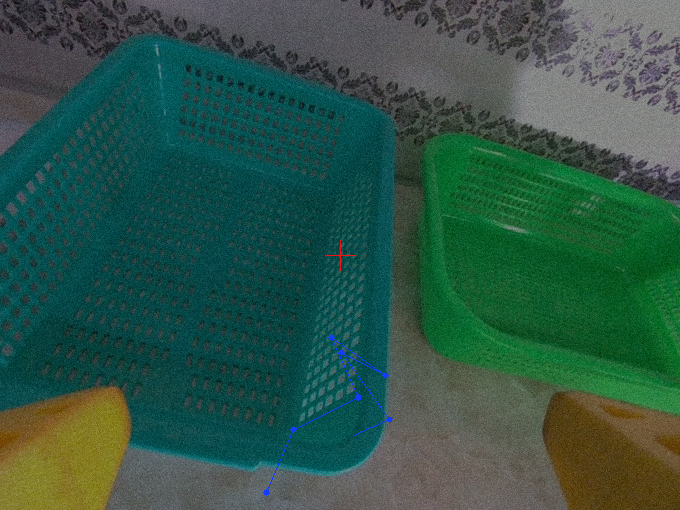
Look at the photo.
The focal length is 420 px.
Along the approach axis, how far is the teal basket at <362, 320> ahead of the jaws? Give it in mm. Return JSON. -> {"result_mm": 163}
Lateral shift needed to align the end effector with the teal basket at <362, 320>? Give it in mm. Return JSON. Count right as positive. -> {"right_mm": 17}
